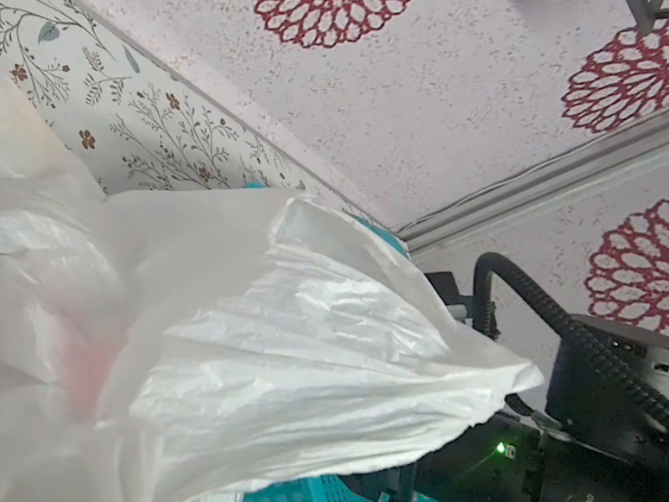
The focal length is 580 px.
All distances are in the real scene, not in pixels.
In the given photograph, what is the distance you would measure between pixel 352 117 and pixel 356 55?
9.5 centimetres

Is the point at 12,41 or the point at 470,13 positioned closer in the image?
the point at 12,41

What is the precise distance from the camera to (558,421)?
0.378 meters

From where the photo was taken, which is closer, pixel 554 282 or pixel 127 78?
pixel 127 78

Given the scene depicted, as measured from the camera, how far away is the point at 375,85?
731 mm

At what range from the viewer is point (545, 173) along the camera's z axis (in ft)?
3.079

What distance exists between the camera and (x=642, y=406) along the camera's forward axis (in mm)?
353

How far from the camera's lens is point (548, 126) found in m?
0.876

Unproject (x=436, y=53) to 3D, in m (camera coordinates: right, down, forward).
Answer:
(0.104, -0.210, 0.714)

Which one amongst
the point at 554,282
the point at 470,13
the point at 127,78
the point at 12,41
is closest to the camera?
the point at 12,41

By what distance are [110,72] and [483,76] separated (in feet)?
1.502

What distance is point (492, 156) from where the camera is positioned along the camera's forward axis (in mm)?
904

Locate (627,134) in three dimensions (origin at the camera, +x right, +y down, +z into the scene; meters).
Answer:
(0.350, -0.145, 0.905)

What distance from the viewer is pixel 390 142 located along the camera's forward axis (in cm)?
82.8

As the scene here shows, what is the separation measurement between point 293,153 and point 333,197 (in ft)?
0.255

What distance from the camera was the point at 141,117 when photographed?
49.4 cm

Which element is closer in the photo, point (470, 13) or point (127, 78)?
point (127, 78)

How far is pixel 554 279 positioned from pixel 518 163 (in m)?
0.154

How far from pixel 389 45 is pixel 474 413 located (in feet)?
1.763

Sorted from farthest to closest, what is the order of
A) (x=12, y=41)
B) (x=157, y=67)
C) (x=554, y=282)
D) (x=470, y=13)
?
1. (x=554, y=282)
2. (x=470, y=13)
3. (x=157, y=67)
4. (x=12, y=41)

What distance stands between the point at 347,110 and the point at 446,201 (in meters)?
0.281

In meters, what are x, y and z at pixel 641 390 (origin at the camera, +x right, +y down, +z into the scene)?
(0.137, 0.061, 0.351)

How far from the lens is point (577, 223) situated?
93.0 cm
